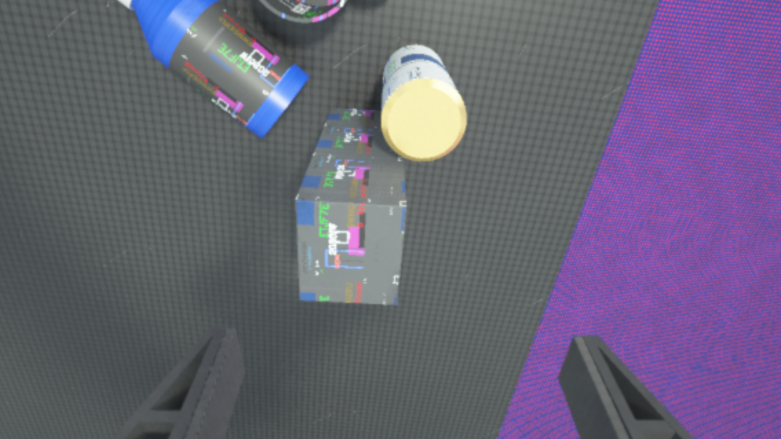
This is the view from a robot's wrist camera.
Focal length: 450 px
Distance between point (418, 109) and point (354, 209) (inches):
3
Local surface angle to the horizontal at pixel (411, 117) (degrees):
0
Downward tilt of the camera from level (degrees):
60
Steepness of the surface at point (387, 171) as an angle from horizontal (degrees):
90
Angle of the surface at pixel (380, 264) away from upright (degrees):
90
